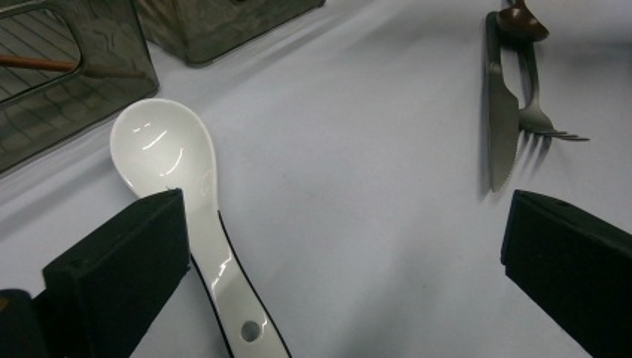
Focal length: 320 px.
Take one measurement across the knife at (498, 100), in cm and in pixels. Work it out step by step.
True size ≈ 2.0 cm
Edges: (488, 101), (517, 100)
Apparent size = √((517 − 488)² + (101 − 100)²) = 29 px
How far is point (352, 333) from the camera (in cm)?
12.0
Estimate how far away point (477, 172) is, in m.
0.178
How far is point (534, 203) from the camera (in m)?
0.074
